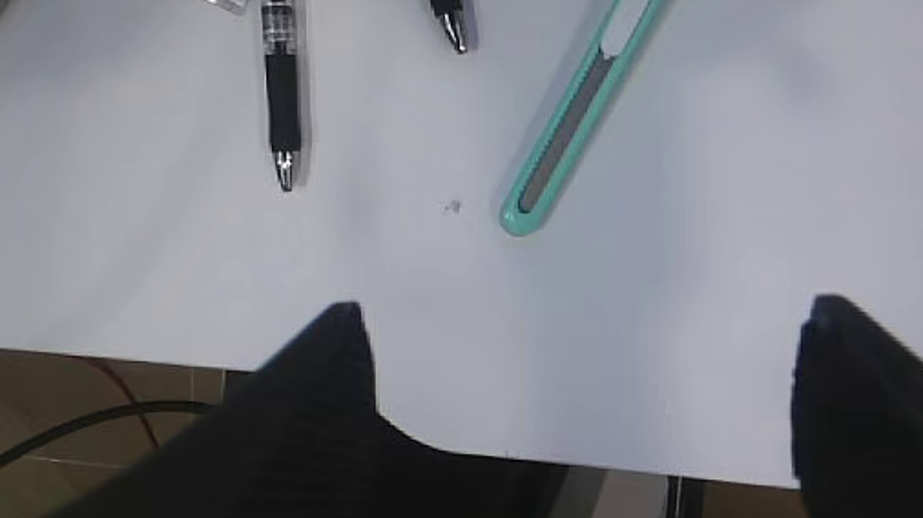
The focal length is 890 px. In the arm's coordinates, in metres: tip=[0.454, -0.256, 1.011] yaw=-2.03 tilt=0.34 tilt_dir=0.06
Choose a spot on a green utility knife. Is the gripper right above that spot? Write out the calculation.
Green utility knife: at (597, 81)
Where the gripper would land: (669, 130)
Gap right in the picture ~ -0.026 m
Gap up in the picture ~ 0.018 m
Picture right, in the arm's axes = (cos(yaw), sin(yaw)) = (cos(-2.03), sin(-2.03)) = (-0.443, -0.896)
Picture up, in the arm's axes = (-sin(yaw), cos(yaw)) = (0.896, -0.443)
Move = gap right * picture right + gap up * picture up = -0.026 * (-0.443, -0.896) + 0.018 * (0.896, -0.443) = (0.028, 0.015) m
Goal = tip + move = (0.454, -0.256) + (0.028, 0.015) = (0.482, -0.241) m
Distance to move = sqrt(0.028**2 + 0.015**2) = 0.032 m
Lined up (within 0.02 m)? 0.032 >= 0.02, so no
